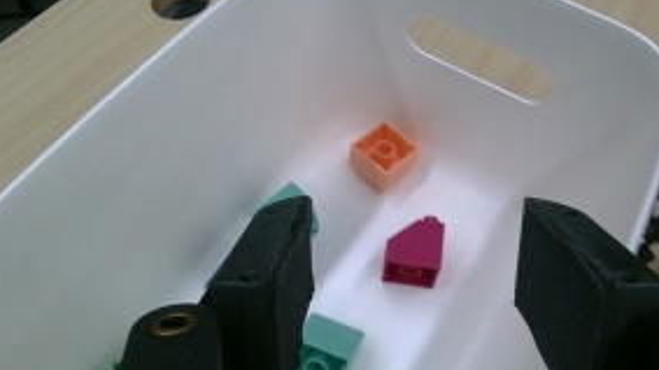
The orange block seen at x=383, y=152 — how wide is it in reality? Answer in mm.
Edge to edge, the orange block seen at x=383, y=152 spans 37 mm.
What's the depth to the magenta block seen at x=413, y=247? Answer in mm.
From where the picture was taken, the magenta block seen at x=413, y=247 is about 280 mm away.
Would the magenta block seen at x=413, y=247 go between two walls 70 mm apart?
yes
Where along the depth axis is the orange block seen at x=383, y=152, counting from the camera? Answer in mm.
The camera sees the orange block seen at x=383, y=152 at a depth of 330 mm.
